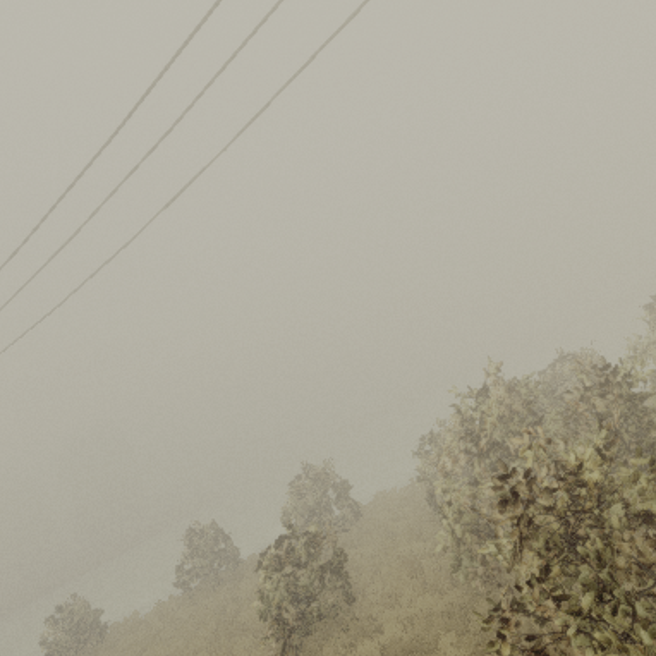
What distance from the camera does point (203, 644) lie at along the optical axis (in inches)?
591

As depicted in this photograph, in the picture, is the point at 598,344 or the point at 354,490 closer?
the point at 354,490

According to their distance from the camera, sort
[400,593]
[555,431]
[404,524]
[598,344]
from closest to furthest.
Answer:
[555,431], [400,593], [404,524], [598,344]

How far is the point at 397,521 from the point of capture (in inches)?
722

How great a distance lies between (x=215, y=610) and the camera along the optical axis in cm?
1852

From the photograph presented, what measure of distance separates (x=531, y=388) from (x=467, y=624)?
4.77 meters

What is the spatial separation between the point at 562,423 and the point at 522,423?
795mm

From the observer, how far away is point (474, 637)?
950 cm

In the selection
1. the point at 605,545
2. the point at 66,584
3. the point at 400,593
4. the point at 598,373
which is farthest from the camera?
the point at 66,584

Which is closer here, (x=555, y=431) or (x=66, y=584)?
(x=555, y=431)

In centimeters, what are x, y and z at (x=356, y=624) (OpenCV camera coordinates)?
(57, 589, 1163)

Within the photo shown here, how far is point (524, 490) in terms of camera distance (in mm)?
5796

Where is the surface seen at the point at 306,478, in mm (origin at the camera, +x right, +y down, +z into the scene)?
(-797, 5462, 20876)

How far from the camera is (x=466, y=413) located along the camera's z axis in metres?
11.2

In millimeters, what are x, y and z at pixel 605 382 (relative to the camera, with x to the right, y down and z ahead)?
(4545, 855, 9156)

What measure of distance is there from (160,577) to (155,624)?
605 inches

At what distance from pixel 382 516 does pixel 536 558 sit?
12786 millimetres

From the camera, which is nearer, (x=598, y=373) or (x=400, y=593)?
(x=598, y=373)
